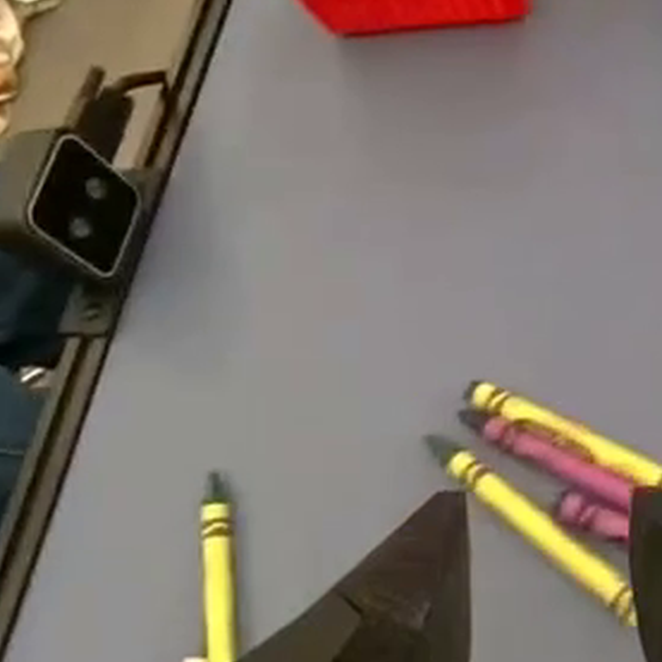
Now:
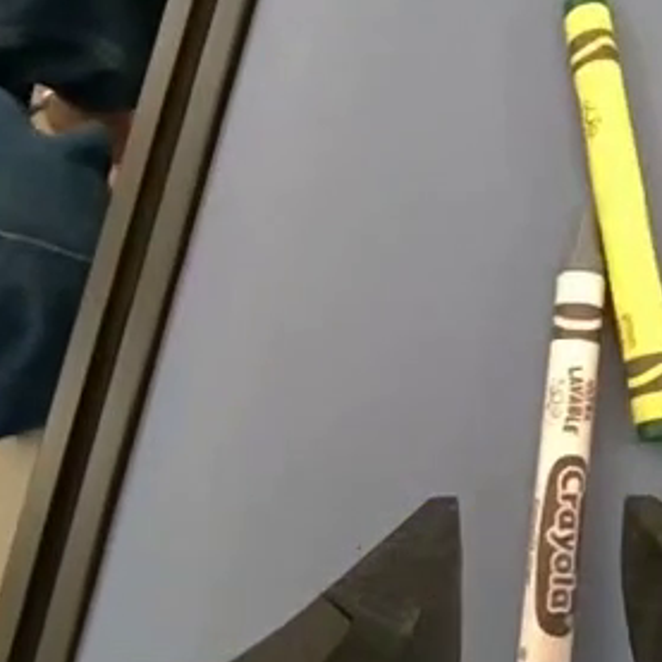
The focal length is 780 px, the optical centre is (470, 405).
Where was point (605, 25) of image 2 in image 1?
[222, 514]
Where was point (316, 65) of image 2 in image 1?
[91, 523]
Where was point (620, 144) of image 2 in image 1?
[221, 587]
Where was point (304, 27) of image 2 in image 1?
[88, 500]
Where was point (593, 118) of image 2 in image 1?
[211, 571]
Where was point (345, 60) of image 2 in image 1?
[105, 522]
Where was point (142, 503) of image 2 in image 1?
out of view
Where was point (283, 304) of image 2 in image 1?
out of view
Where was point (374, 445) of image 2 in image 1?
out of view
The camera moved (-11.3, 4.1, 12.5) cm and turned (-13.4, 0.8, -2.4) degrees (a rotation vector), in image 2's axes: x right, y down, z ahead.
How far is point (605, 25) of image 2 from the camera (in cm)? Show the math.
In image 1: (222, 514)
Lens distortion: small
Corrected for the turn = (222, 514) rotated by (13.4, -0.8, 2.4) degrees = (210, 320)
Shift in x = 210 - 605 = -395 px
Pixels from centre = 210 - 470 = -260 px
Depth = (focal length * move right - pixels from centre * move ahead) / shift = (780 * (-11.3) - (-260) * 12.5) / (-395) = (-8814 - (-3250)) / (-395) = -5564 / (-395) = 14.1 cm
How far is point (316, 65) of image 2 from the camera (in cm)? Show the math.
In image 1: (91, 523)
Lens distortion: small
Corrected for the turn = (91, 523) rotated by (13.4, -0.8, 2.4) degrees = (79, 324)
Shift in y = 324 - 65 = 259 px
Pixels from centre = 324 - 405 = -81 px
Depth = (focal length * move down - pixels from centre * move ahead) / shift = (780 * 4.1 - (-81) * 12.5) / 259 = (3198 - (-1012.5)) / 259 = 4210.5 / 259 = 16.3 cm
